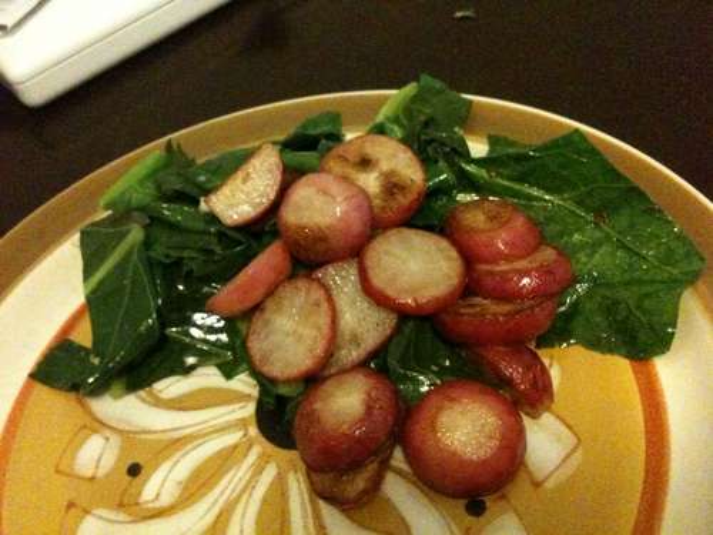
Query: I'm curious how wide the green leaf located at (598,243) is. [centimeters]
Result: 7 cm
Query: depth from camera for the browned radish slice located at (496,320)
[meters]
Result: 0.31 m
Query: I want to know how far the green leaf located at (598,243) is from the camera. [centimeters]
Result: 34 cm
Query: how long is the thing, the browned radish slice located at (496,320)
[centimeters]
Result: 3 cm
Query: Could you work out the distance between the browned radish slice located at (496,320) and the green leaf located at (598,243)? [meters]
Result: 0.05 m
